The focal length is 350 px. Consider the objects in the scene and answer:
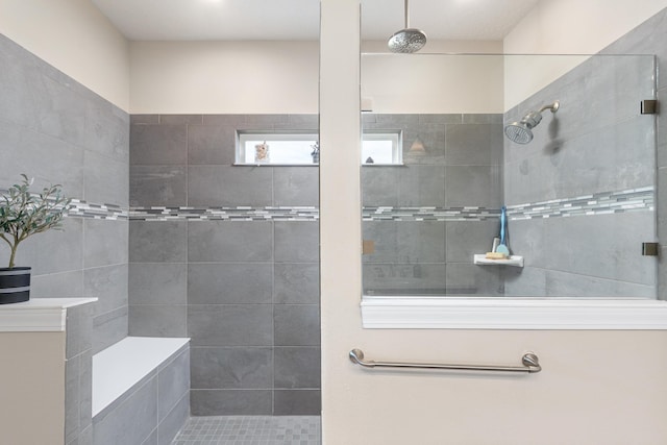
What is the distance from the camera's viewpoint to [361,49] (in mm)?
1127

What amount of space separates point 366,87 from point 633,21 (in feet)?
3.81

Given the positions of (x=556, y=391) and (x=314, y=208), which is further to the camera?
(x=314, y=208)

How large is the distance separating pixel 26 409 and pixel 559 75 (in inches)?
106

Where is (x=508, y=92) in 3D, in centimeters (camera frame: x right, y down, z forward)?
(97, -73, 193)

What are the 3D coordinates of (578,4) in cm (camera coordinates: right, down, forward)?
(126, -111, 178)

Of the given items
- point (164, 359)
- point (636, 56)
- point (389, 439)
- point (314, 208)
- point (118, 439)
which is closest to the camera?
point (389, 439)

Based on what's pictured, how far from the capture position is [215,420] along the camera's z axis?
7.98 feet

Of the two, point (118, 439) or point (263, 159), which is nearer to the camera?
point (118, 439)

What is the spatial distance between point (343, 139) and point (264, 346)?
1907 mm

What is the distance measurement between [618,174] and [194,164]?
2.46 meters

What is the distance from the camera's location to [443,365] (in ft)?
3.51

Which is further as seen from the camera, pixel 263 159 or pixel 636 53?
pixel 263 159

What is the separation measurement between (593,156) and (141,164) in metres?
2.75

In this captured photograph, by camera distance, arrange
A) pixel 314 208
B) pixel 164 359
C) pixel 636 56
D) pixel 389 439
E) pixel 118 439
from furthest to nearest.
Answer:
pixel 314 208, pixel 164 359, pixel 118 439, pixel 636 56, pixel 389 439

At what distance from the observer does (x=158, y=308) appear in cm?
252

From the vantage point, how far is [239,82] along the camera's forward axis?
8.42 ft

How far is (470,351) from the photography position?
3.61 ft

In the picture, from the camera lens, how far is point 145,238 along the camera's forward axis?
99.7 inches

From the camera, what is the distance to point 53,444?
4.20 ft

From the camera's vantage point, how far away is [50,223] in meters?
1.38

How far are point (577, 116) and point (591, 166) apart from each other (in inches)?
10.2

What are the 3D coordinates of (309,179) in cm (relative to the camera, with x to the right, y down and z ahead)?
(-18, -31, 254)
